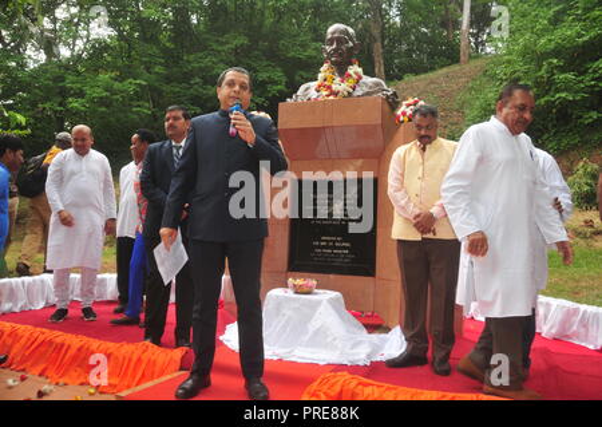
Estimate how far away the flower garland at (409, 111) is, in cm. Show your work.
Opposite edges: (417, 97), (397, 123)
True span ≈ 31.6 cm
Apparent span = sqrt((417 - 397)^2 + (123 - 97)^2) = 33 px
Focal length ≈ 500 px
Depth = focal length * true span / apparent span = 500 * 31.6 / 33 = 478.8 cm
